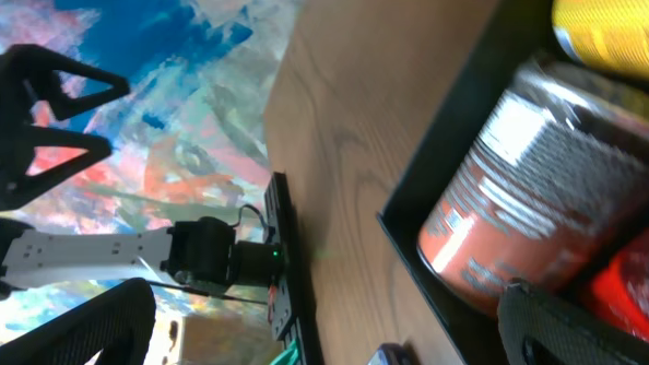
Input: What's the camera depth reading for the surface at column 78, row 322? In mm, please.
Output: Approx. 68 mm
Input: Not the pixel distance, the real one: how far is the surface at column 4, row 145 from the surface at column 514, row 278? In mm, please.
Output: Approx. 299 mm
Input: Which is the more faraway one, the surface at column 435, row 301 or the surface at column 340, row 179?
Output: The surface at column 340, row 179
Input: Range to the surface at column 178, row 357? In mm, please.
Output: Approx. 1715 mm
